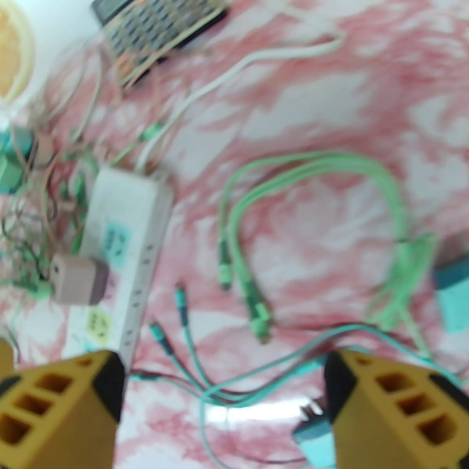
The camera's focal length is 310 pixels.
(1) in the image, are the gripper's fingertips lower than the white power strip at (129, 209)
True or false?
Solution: True.
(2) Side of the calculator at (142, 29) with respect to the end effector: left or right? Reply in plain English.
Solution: The calculator at (142, 29) is positioned to the gripper's left.
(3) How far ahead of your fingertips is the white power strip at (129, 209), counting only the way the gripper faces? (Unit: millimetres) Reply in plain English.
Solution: Along where the gripper points, the separation between its tips and the white power strip at (129, 209) is 169 mm.
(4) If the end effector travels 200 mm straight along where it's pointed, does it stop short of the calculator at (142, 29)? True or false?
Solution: true
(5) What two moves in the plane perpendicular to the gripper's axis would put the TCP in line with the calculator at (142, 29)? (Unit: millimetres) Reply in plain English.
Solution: The in-plane displacement from the gripper axis to the calculator at (142, 29) amounts to 96 mm left and 149 mm up.
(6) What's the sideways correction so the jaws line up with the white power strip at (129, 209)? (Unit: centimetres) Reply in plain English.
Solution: Laterally, the white power strip at (129, 209) lies away from the gripper tips by 8.1 cm left.
